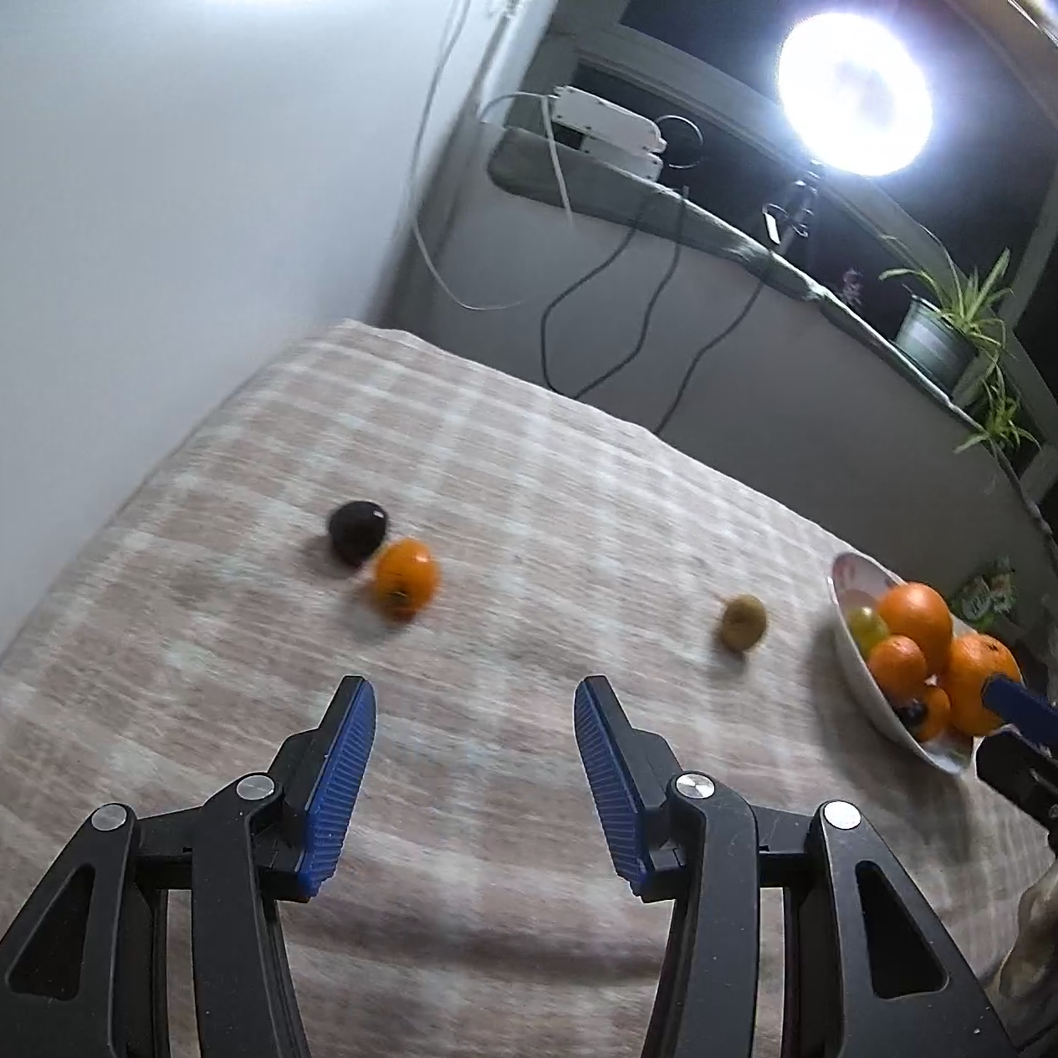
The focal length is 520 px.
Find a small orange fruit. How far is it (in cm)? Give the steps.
Location: (408, 571)
Opposite edges: (378, 601), (431, 554)
Apparent span = sqrt((431 - 378)^2 + (601 - 554)^2) = 71 px
Actual span ≈ 2.5 cm
Distance = focal length * actual span / apparent span = 520 * 2.5 / 71 = 18.3 cm
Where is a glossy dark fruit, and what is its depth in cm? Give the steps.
Location: (357, 526)
Opposite edges: (333, 549), (383, 509)
Apparent span = sqrt((383 - 333)^2 + (549 - 509)^2) = 64 px
Actual span ≈ 2.4 cm
Distance = focal length * actual span / apparent span = 520 * 2.4 / 64 = 19.5 cm
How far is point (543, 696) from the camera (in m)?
0.179
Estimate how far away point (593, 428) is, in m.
0.342
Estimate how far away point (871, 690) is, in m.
0.204
